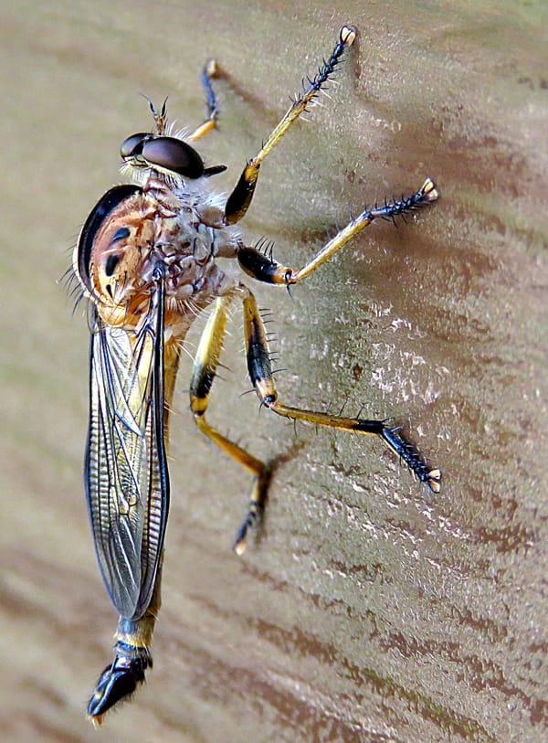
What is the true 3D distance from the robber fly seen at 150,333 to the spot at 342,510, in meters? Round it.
Around 0.01 m, point to point.

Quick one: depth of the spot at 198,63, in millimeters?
Estimated at 46 mm.

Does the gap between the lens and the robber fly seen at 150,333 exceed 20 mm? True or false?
True.

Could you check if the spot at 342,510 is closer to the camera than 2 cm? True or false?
False.

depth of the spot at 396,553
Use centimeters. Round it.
It's 4 cm away.

